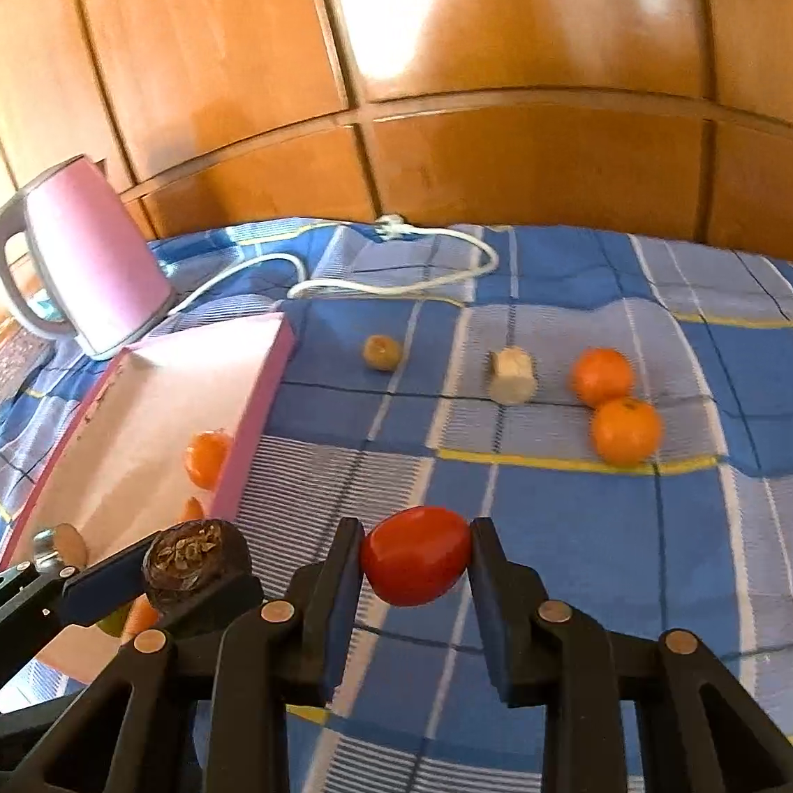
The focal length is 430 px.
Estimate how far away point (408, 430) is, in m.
0.264
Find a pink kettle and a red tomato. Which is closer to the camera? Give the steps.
Pink kettle: pixel (100, 272), depth ≈ 36.4 cm
Red tomato: pixel (414, 556), depth ≈ 10.3 cm
Compare the depths: 10.3 < 36.4
Answer: red tomato
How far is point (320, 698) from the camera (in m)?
0.063
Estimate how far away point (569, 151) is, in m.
0.370
